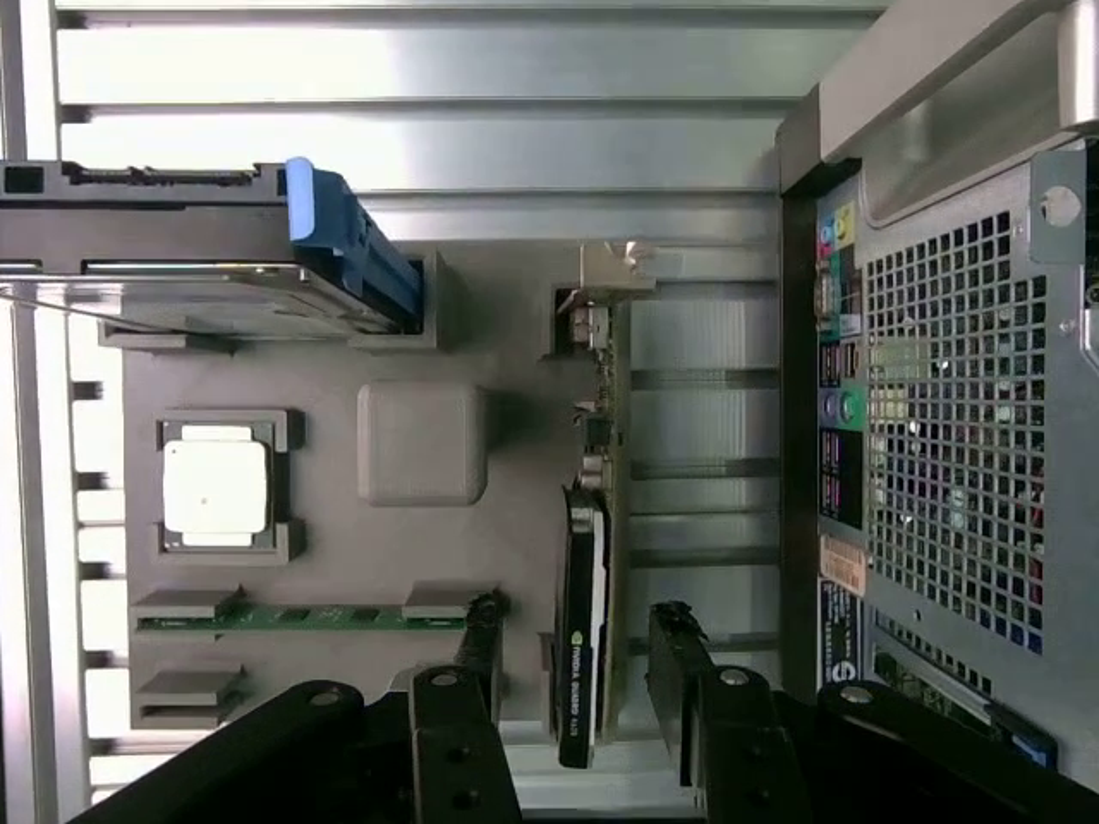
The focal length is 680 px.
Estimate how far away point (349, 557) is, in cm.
29.3
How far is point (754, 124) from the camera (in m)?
0.295
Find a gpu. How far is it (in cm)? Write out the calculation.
Location: (582, 569)
Edges: (575, 768), (587, 489)
Size in the image = sqrt((587 - 575)^2 + (768 - 489)^2) = 279 px
Physical size ≈ 9.5 cm
Distance from the camera = focal length * physical size / size in the image = 680 * 9.5 / 279 = 23.2 cm
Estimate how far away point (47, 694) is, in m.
0.299
